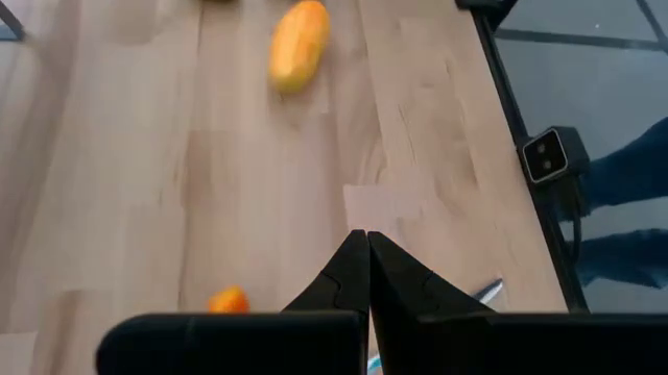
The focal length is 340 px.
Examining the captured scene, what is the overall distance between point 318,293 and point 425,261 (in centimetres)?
25.1

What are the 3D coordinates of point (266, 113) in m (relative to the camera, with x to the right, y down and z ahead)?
(-0.069, -0.076, 0.332)

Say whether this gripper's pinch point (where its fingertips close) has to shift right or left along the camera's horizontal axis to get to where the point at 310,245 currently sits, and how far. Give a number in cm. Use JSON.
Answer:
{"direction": "left", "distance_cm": 3.3}

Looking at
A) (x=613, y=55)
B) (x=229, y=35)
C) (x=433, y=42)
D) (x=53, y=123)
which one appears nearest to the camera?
(x=53, y=123)

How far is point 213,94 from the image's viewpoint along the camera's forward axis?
0.33 m

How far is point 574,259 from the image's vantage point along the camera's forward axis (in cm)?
31.9

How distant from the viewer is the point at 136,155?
294 millimetres

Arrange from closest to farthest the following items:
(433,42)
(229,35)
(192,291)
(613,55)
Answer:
(192,291), (229,35), (433,42), (613,55)

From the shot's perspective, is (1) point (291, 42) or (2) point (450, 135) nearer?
(1) point (291, 42)

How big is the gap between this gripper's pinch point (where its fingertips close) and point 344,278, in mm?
38

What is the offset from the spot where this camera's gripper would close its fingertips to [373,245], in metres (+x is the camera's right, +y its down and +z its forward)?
(0.000, -0.004, -0.017)

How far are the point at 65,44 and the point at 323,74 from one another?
0.832 ft

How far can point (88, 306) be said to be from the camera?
0.24 m

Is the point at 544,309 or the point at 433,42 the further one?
the point at 433,42

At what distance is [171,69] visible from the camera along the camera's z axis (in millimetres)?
334

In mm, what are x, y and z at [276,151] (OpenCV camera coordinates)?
(-57, -37, 317)

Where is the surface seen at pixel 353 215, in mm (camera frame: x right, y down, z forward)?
(15, 22, 305)

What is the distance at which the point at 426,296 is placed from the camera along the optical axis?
0.213 ft

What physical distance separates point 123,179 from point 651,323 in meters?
0.33

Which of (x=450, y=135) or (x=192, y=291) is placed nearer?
(x=192, y=291)

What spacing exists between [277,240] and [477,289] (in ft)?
0.59

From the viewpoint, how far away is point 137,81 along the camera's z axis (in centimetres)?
32.3

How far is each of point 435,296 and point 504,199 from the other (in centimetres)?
31.1

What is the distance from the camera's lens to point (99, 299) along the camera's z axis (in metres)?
0.25

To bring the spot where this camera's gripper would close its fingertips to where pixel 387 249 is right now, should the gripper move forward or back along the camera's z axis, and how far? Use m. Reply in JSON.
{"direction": "back", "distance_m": 0.020}

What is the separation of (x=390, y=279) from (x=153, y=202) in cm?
26.5

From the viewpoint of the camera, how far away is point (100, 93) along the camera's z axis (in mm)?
312
